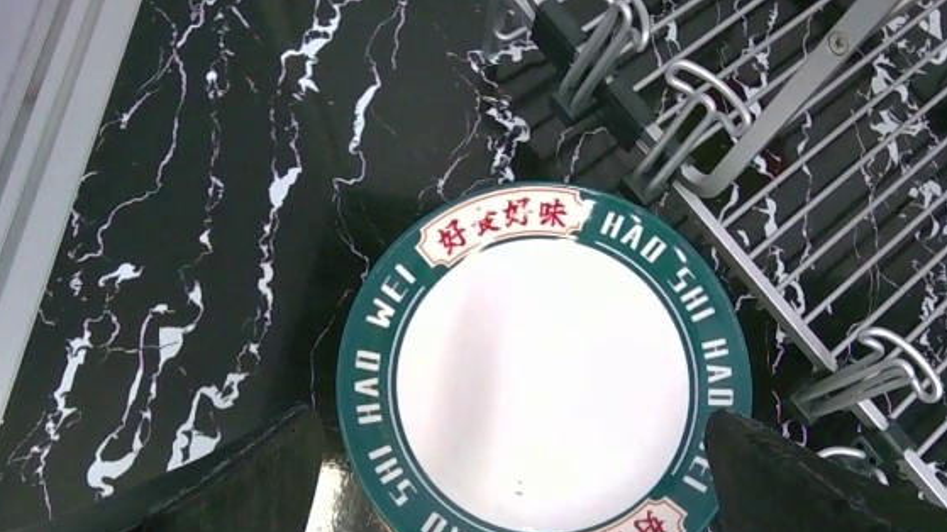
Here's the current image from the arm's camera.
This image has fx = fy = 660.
**With pixel columns counted from the left edge, is the rack at <847, 171>'s column minus the centre column positive or negative?**
positive

**Swinging the camera to the left, is the rack at <847, 171> lost from view earlier or later than the middle of the current shot?**
earlier

